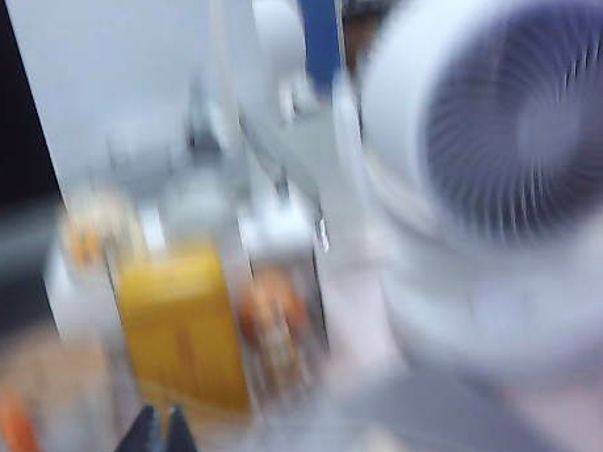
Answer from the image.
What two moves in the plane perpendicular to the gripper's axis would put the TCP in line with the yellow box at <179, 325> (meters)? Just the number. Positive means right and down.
[-0.030, 0.248]
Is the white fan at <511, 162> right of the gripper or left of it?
right
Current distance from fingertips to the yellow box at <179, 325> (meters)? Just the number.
0.368
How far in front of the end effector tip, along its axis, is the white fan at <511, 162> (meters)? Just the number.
0.327
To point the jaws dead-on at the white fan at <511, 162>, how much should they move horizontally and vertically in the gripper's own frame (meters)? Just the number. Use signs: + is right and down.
[0.214, 0.135]
